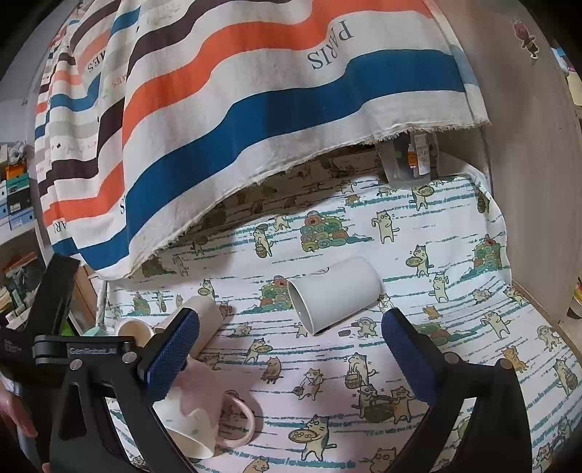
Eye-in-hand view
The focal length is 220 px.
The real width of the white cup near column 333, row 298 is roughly 2.8 inches.
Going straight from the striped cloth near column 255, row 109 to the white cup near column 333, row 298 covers 10.0 inches.
